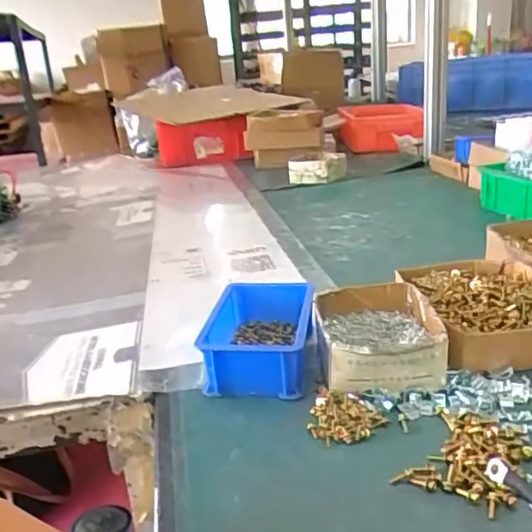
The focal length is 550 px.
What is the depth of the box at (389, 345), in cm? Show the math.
Edge pixels: (317, 337), (447, 337)
Actual size ~ 12.5 cm
Size in pixels = 447 - 317 = 130 px
Distance from the camera = focal length * actual size / size in pixels = 550 * 12.5 / 130 = 52.9 cm
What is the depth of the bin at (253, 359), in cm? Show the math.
Edge pixels: (195, 341), (308, 341)
Actual size ~ 11.2 cm
Size in pixels = 308 - 195 = 113 px
Distance from the camera = focal length * actual size / size in pixels = 550 * 11.2 / 113 = 54.5 cm
